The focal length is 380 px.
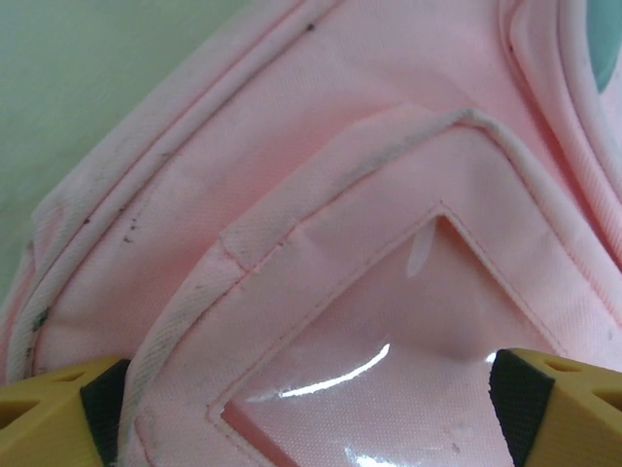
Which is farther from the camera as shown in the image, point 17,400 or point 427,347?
point 427,347

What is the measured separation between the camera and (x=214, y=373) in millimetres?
95

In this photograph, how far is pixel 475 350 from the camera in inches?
4.85

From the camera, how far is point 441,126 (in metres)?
0.112

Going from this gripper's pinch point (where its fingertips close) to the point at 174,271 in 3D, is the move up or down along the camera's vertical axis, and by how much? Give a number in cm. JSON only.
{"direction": "up", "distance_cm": 2.4}

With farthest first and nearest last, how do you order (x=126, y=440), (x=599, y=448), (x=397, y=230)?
(x=397, y=230)
(x=126, y=440)
(x=599, y=448)

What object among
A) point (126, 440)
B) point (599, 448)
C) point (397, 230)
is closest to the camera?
point (599, 448)

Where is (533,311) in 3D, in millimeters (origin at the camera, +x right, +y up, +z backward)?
(73, -25, -122)

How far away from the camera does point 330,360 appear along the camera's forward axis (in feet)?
0.366

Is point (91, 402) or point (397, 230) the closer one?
point (91, 402)

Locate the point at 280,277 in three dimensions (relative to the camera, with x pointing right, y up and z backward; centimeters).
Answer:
(-0.7, -1.1, -9.7)

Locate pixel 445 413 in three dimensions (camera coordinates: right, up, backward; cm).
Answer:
(4.4, -5.7, -12.0)

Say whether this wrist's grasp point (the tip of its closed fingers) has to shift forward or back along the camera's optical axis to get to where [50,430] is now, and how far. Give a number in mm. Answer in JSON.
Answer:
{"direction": "back", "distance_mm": 28}

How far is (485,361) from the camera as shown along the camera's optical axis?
0.124m

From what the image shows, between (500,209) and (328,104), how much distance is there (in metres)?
0.062

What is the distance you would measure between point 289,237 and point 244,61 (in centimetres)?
5.3

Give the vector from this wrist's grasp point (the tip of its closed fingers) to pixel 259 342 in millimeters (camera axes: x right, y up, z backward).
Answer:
(-14, 7, -4)

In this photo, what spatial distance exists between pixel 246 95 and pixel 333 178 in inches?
1.39

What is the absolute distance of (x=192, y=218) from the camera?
10.1cm

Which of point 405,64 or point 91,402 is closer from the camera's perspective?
point 91,402

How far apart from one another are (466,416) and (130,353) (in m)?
0.103

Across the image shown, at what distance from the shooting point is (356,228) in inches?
4.08

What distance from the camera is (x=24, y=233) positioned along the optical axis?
0.360 ft

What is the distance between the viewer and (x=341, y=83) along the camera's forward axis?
11.3 cm

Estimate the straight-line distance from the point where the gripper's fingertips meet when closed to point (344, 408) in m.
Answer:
0.027

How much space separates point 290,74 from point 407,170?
44 mm

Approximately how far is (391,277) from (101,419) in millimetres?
81
